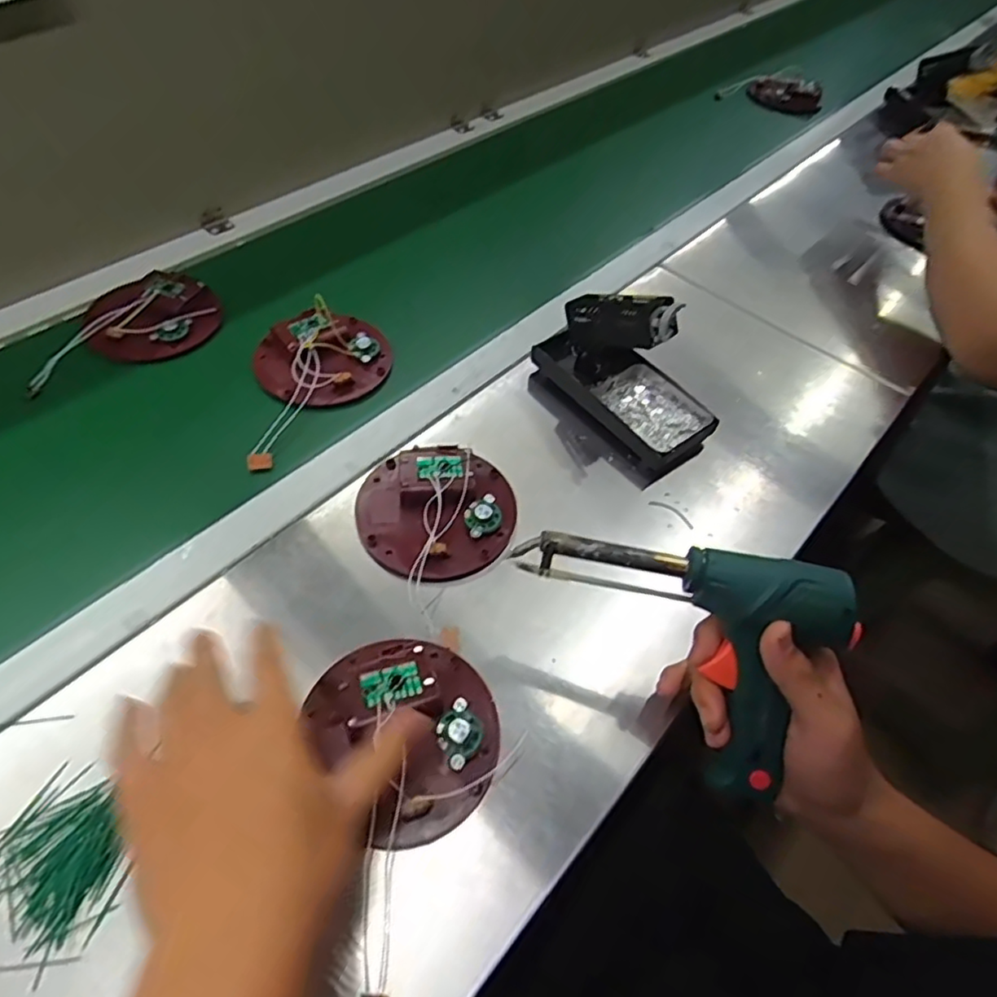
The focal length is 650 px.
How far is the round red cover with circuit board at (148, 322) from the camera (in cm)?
61.3
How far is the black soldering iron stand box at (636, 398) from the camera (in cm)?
55.0
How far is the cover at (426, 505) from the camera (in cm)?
49.5
